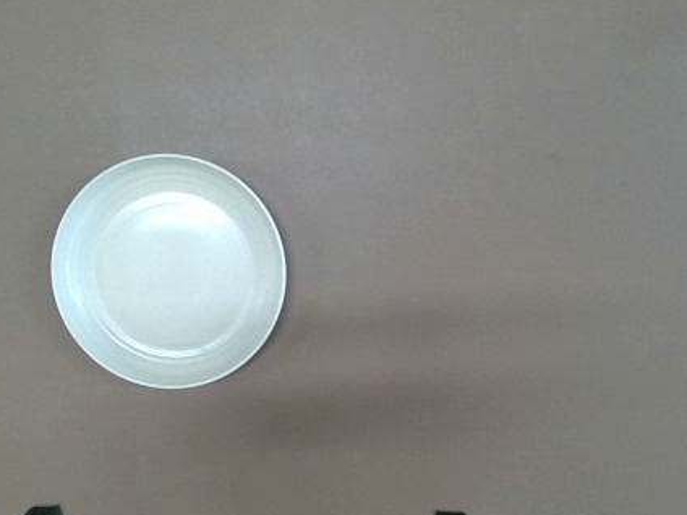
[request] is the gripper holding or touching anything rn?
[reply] No, nothing.
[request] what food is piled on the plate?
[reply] None, the plate is empty.
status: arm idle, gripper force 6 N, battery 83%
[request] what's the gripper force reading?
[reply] The gripper force is 6 N.
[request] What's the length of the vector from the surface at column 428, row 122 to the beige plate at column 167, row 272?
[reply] 258mm
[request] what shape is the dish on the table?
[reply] It's round.
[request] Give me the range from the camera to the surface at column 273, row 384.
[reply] 555mm
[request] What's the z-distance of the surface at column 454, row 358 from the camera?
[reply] 561mm
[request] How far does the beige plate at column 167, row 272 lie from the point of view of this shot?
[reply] 539mm
